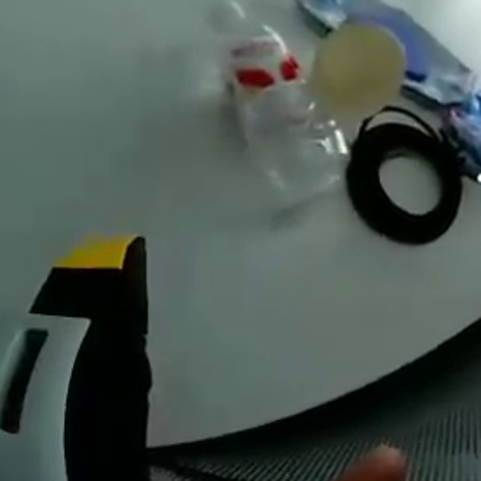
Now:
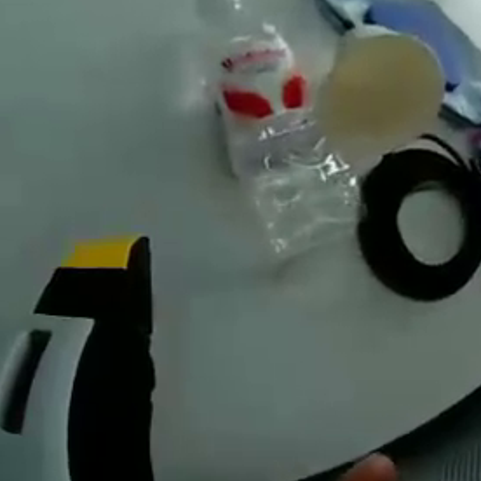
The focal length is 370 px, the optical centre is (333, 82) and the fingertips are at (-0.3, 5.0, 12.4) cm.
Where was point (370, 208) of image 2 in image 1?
[354, 168]
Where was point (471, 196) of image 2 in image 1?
[444, 162]
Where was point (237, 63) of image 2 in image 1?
[245, 51]
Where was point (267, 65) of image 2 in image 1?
[268, 51]
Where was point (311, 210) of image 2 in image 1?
[309, 166]
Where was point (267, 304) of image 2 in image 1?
[267, 249]
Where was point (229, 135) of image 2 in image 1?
[240, 107]
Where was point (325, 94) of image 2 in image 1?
[313, 83]
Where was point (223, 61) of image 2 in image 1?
[233, 51]
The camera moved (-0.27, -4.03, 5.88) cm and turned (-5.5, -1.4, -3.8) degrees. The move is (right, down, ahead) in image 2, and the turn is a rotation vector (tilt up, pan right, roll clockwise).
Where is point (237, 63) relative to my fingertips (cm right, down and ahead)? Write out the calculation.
Match in image 1: (245, 51)
Lens distortion: small
Corrected for the turn = (245, 51) rotated by (5.5, 1.4, 3.8) degrees = (257, 10)
Shift in y = 10 - 63 = -53 px
Pixels from centre = 10 - 82 = -72 px
Depth = (focal length * move down - pixels from centre * move ahead) / shift = (370 * (-4.03) - (-72) * 5.88) / (-53) = (-1491.1 - (-423.36)) / (-53) = -1067.74 / (-53) = 20.1 cm
Right of the camera ≈ -5.4 cm
Down from the camera ≈ -1.1 cm
Offset = (right, down, depth) - fingertips = (-5.4, -1.1, 20.1) - (-0.3, 5.0, 12.4) = (-5.1, -6.1, 7.7) cm
If I closed now, would that point be between the fingertips? no
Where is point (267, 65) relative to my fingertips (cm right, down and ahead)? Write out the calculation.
Match in image 1: (268, 51)
Lens distortion: small
Corrected for the turn = (268, 51) rotated by (5.5, 1.4, 3.8) degrees = (280, 11)
Shift in y = 11 - 65 = -54 px
Pixels from centre = 11 - 82 = -71 px
Depth = (focal length * move down - pixels from centre * move ahead) / shift = (370 * (-4.03) - (-71) * 5.88) / (-54) = (-1491.1 - (-417.48)) / (-54) = -1073.62 / (-54) = 19.9 cm
Right of the camera = (x - centre x) * depth / focal length = (267 - 333) * 19.9 / 370 = -3.5 cm
Down from the camera = (y - centre y) * depth / focal length = (65 - 82) * 19.9 / 370 = -0.9 cm
Offset = (right, down, depth) - fingertips = (-3.5, -0.9, 19.9) - (-0.3, 5.0, 12.4) = (-3.2, -5.9, 7.5) cm
If I closed now, would that point be between the fingertips? no
